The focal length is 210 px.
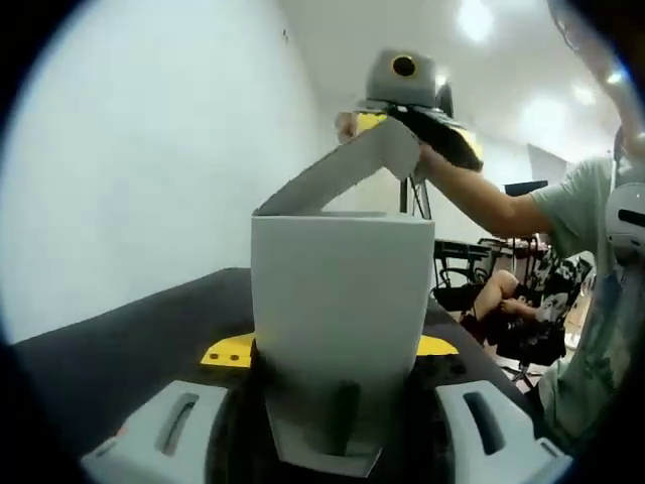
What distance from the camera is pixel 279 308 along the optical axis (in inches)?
3.10

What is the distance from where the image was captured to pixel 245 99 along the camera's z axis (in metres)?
0.76

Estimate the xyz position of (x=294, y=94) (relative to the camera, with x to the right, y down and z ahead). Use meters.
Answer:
(-0.254, -1.169, 1.383)

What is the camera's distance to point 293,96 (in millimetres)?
1369

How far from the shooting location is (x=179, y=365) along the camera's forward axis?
0.595 ft

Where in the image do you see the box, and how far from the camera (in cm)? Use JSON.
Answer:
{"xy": [338, 292], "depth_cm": 7.5}

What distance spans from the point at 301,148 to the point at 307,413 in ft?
6.11

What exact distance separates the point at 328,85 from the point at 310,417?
2.50 m

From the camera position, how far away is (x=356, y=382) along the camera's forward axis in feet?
0.25

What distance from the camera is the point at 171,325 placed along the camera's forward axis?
0.27 metres

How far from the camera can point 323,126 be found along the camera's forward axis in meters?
2.29

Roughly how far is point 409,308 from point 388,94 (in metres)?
0.20

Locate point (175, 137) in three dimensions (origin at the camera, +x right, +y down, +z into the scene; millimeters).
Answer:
(-423, -292, 432)

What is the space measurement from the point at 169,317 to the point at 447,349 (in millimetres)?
423

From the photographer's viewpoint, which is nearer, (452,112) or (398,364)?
(398,364)

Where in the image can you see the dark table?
(131, 333)

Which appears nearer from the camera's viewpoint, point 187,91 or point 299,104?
point 187,91

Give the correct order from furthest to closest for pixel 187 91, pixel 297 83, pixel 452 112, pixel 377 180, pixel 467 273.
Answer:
pixel 377 180 > pixel 467 273 > pixel 297 83 > pixel 452 112 > pixel 187 91

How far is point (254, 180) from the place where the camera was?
951mm
